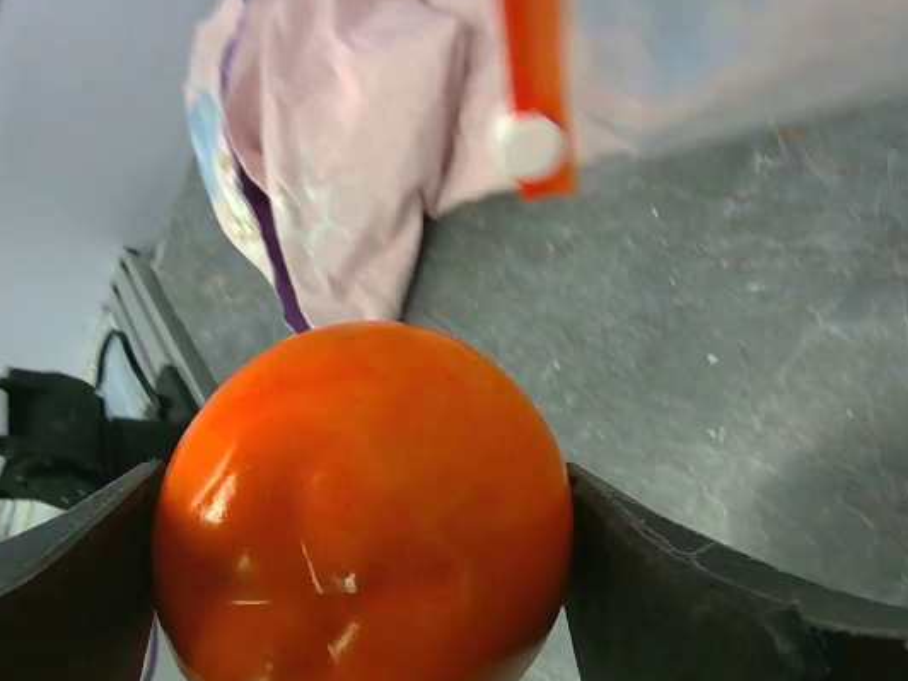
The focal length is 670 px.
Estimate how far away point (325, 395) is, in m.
0.11
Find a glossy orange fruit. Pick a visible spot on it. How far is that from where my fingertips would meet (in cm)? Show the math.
Where the fingertips would meet: at (360, 471), depth ≈ 14.9 cm
Glossy orange fruit: at (362, 531), depth ≈ 10.1 cm
Ahead = object depth − fingertip depth = 10.1 − 14.9 = -4.8 cm
Right of the fingertips ≈ 0.1 cm
Down from the fingertips ≈ 0.4 cm
Total distance = √(ahead² + right² + down²) = √((-4.8)² + 0.1² + 0.4²) = 4.8 cm
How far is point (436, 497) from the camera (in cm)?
10.3
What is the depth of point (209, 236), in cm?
57.2
